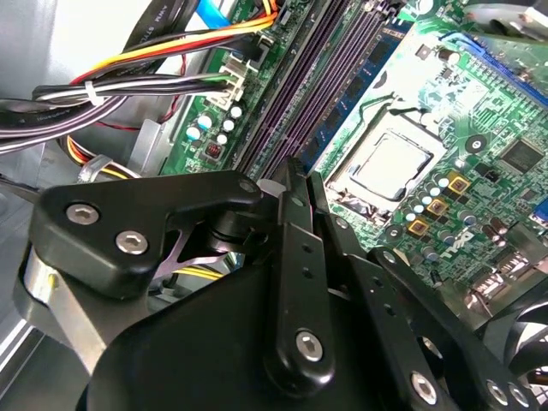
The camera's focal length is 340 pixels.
what is distance of the surface at <298, 283> to the camera
Reply in plain English.
3.1 inches.
what is distance of the slot rails seen at <282, 97> to the camera
Reply in plain English.
7.1 inches.
what is distance of the surface at <27, 20> to the camera
Reply in plain English.
7.2 inches.
what is distance of the surface at <456, 155> to the camera
Reply in plain English.
8.0 inches.
what is distance of the surface at <44, 32> to the camera
Reply in plain English.
7.3 inches.
what is distance of the surface at <32, 355> to the camera
Reply in plain English.
7.7 inches.
What's the camera depth reading for the surface at <201, 291>? Reply in plain English.
2.9 inches.
depth from camera for the surface at <501, 174>
Reply in plain English.
8.2 inches from the camera.
